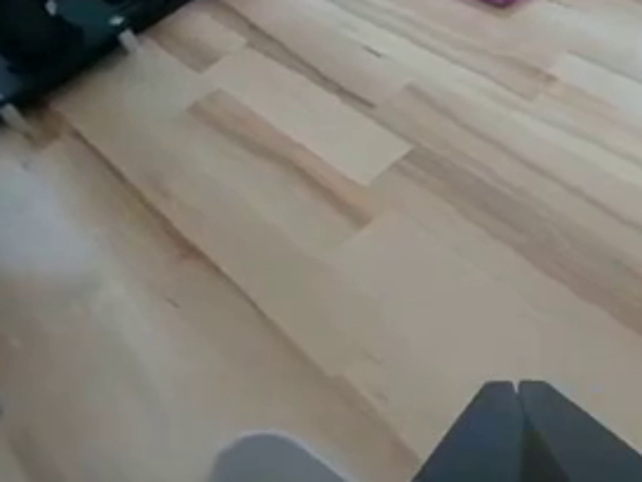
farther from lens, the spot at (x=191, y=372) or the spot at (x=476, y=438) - the spot at (x=191, y=372)
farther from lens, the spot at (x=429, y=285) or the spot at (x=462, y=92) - the spot at (x=462, y=92)
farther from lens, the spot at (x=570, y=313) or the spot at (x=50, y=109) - the spot at (x=50, y=109)
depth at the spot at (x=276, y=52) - 584 millimeters
